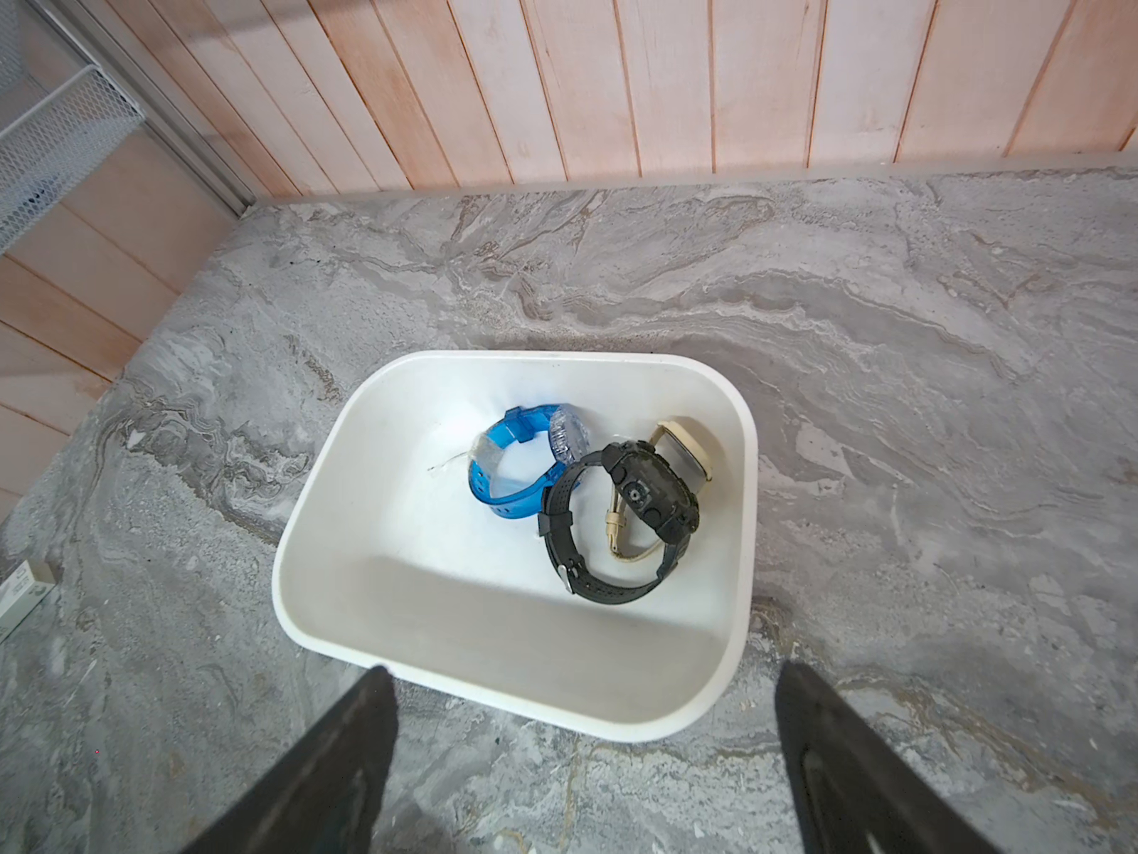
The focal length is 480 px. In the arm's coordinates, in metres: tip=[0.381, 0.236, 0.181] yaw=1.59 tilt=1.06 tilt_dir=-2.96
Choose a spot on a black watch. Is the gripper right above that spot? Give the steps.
Black watch: at (659, 496)
Going straight down, the gripper lands at: (670, 721)
Offset right in the picture ≈ 0.002 m
Offset up in the picture ≈ 0.084 m
Picture right, in the arm's axes = (cos(yaw), sin(yaw)) = (cos(1.59), sin(1.59)) = (-0.019, 1.000)
Picture up, in the arm's axes = (-sin(yaw), cos(yaw)) = (-1.000, -0.019)
Move = offset right * picture right + offset up * picture up = 0.002 * (-0.019, 1.000) + 0.084 * (-1.000, -0.019) = (-0.084, 0.000) m
Target = tip + move = (0.381, 0.236) + (-0.084, 0.000) = (0.297, 0.236) m
Length of the move = sqrt((-0.084)^2 + 0.000^2) = 0.084 m
Lined up (within 0.02 m)? 0.084 >= 0.02, so no
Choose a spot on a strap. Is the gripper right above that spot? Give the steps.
Strap: at (555, 520)
Going straight down, the gripper lands at: (670, 721)
Offset right in the picture ≈ -0.059 m
Offset up in the picture ≈ 0.090 m
Picture right, in the arm's axes = (cos(yaw), sin(yaw)) = (cos(1.59), sin(1.59)) = (-0.019, 1.000)
Picture up, in the arm's axes = (-sin(yaw), cos(yaw)) = (-1.000, -0.019)
Move = offset right * picture right + offset up * picture up = -0.059 * (-0.019, 1.000) + 0.090 * (-1.000, -0.019) = (-0.089, -0.061) m
Target = tip + move = (0.381, 0.236) + (-0.089, -0.061) = (0.292, 0.175) m
Length of the move = sqrt((-0.089)^2 + (-0.061)^2) = 0.108 m
Lined up (within 0.02 m)? 0.108 >= 0.02, so no
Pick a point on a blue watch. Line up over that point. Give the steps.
Blue watch: at (555, 419)
Going straight down, the gripper lands at: (670, 721)
Offset right in the picture ≈ -0.060 m
Offset up in the picture ≈ 0.146 m
Picture right, in the arm's axes = (cos(yaw), sin(yaw)) = (cos(1.59), sin(1.59)) = (-0.019, 1.000)
Picture up, in the arm's axes = (-sin(yaw), cos(yaw)) = (-1.000, -0.019)
Move = offset right * picture right + offset up * picture up = -0.060 * (-0.019, 1.000) + 0.146 * (-1.000, -0.019) = (-0.145, -0.063) m
Target = tip + move = (0.381, 0.236) + (-0.145, -0.063) = (0.236, 0.173) m
Length of the move = sqrt((-0.145)^2 + (-0.063)^2) = 0.158 m
Lined up already (within 0.02 m)? 0.158 >= 0.02, so no
